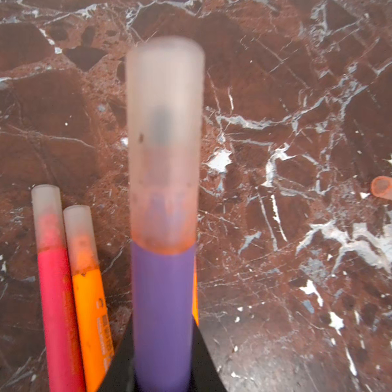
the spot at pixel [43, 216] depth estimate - 11.2 centimeters
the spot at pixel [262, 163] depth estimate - 17.8 centimeters
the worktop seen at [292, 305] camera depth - 15.3 centimeters
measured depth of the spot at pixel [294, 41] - 22.9 centimeters
